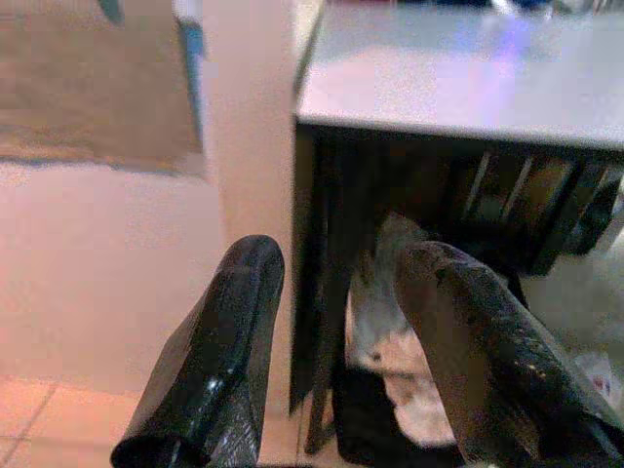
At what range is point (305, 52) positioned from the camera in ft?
1.339

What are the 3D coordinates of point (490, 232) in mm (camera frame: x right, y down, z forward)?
(407, 5, 899)

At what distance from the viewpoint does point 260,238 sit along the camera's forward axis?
99mm

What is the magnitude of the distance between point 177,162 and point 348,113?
0.228m

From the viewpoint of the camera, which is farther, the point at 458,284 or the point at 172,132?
the point at 172,132

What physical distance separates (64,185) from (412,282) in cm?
52.5

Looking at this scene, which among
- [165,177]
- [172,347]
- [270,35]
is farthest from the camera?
[165,177]

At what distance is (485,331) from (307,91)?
0.293 m

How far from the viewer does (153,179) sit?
461 mm

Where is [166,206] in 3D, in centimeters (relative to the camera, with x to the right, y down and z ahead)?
(-18.2, -3.0, 48.6)

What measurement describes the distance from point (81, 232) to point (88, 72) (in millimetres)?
246

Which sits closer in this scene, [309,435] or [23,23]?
[23,23]

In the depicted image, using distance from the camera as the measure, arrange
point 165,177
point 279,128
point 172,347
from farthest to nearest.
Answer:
point 165,177 → point 279,128 → point 172,347

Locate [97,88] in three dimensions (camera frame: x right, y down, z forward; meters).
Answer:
(-0.215, -0.142, 0.390)

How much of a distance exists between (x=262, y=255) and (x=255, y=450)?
0.125 feet

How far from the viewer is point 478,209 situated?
0.887 meters

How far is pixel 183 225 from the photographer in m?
0.501

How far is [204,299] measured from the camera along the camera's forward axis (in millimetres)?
73

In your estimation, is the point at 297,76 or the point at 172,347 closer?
the point at 172,347

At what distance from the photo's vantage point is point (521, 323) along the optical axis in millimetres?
65

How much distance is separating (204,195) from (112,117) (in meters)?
0.125

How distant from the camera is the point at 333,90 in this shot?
0.329 metres

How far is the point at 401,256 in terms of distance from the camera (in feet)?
0.346
